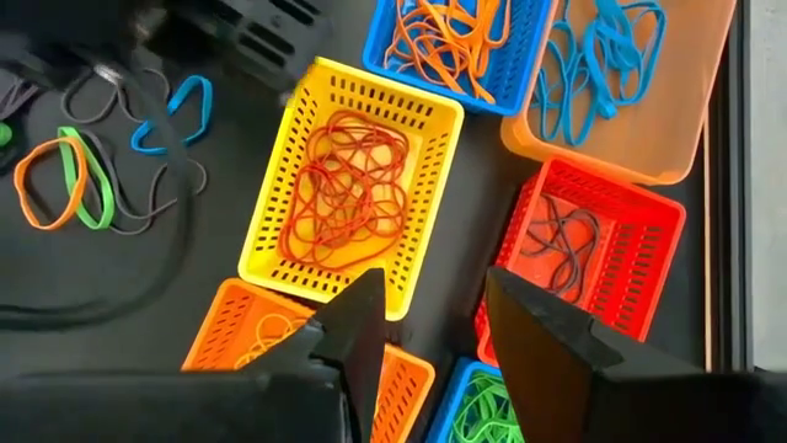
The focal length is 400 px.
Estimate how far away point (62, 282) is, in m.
0.297
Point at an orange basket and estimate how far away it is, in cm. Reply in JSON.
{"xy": [247, 303], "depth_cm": 29.2}
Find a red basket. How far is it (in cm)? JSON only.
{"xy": [641, 217], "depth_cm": 31.2}
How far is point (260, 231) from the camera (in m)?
0.262
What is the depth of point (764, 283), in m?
0.344
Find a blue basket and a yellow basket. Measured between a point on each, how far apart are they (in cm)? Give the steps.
Blue basket: pixel (514, 60), depth ≈ 29.4 cm
Yellow basket: pixel (337, 87), depth ≈ 28.4 cm
Gap across the image ≈ 13.1 cm
Depth gap = 29.4 - 28.4 = 1.0 cm
Total distance = sqrt(gap across the image^2 + depth gap^2) = sqrt(13.1^2 + 1.0^2) = 13.1 cm
